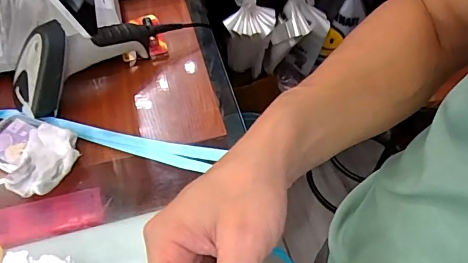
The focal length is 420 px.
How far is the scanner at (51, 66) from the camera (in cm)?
53.1
